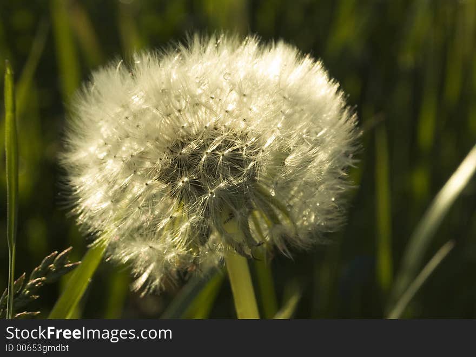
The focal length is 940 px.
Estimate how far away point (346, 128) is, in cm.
16.2
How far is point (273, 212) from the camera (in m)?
0.158
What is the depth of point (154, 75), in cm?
16.2
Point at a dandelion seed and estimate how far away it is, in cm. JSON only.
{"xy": [209, 153], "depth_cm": 15.5}
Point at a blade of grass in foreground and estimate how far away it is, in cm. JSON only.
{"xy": [10, 180], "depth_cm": 14.3}
